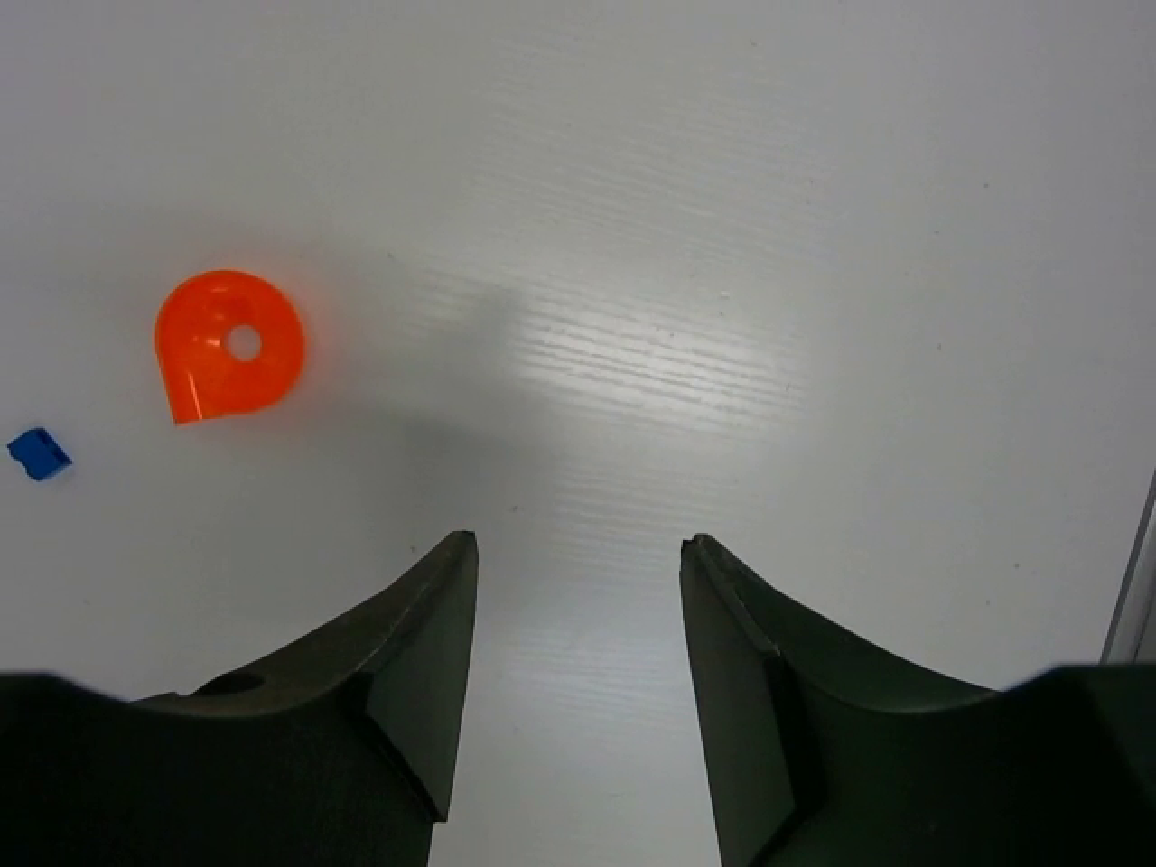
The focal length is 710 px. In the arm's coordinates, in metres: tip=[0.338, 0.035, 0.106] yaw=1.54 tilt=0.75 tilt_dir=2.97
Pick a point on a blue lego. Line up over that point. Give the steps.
Blue lego: pixel (38, 452)
Where the gripper would land: (540, 461)
Error right in the picture ≈ -0.172 m
Error up in the picture ≈ 0.009 m
Picture right, in the arm's axes = (cos(yaw), sin(yaw)) = (cos(1.54), sin(1.54)) = (0.031, 1.000)
Picture up, in the arm's axes = (-sin(yaw), cos(yaw)) = (-1.000, 0.031)
Move = error right × picture right + error up × picture up = -0.172 × (0.031, 1.000) + 0.009 × (-1.000, 0.031) = (-0.014, -0.172) m
New position = tip + move = (0.338, 0.035) + (-0.014, -0.172) = (0.324, -0.137) m
Distance to move = √((-0.014)² + (-0.172)²) = 0.173 m
Lined up already (within 0.02 m)? 0.173 ≥ 0.02, so no
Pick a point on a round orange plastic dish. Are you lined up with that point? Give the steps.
Round orange plastic dish: pixel (210, 383)
Where the gripper would land: (540, 461)
Error right in the picture ≈ -0.111 m
Error up in the picture ≈ 0.032 m
Picture right, in the arm's axes = (cos(yaw), sin(yaw)) = (cos(1.54), sin(1.54)) = (0.031, 1.000)
Picture up, in the arm's axes = (-sin(yaw), cos(yaw)) = (-1.000, 0.031)
Move = error right × picture right + error up × picture up = -0.111 × (0.031, 1.000) + 0.032 × (-1.000, 0.031) = (-0.035, -0.110) m
New position = tip + move = (0.338, 0.035) + (-0.035, -0.110) = (0.303, -0.075) m
Distance to move = √((-0.035)² + (-0.110)²) = 0.115 m
Lined up (within 0.02 m)? 0.115 ≥ 0.02, so no
